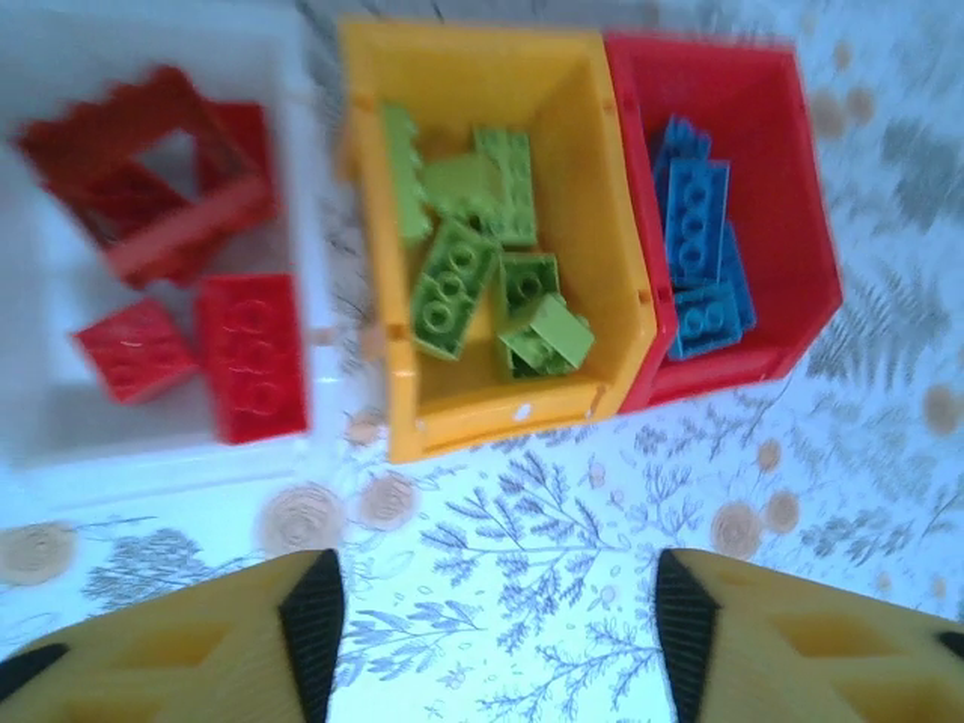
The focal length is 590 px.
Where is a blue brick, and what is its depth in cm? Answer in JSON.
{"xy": [708, 315], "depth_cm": 32.1}
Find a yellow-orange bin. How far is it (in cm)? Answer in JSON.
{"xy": [539, 83], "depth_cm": 27.9}
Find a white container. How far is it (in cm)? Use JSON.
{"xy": [76, 448], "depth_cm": 21.8}
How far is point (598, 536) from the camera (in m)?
0.332
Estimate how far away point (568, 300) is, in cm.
30.6
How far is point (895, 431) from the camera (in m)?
0.424
